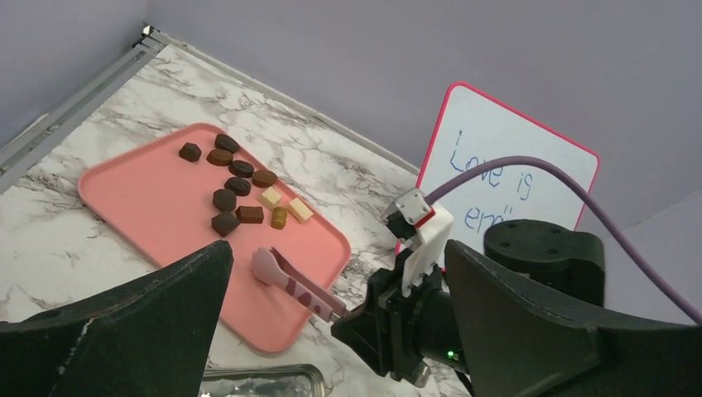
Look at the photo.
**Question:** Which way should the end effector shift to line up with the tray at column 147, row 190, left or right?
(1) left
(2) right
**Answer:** (1) left

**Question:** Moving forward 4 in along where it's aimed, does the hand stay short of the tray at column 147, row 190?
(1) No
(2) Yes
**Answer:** (2) Yes

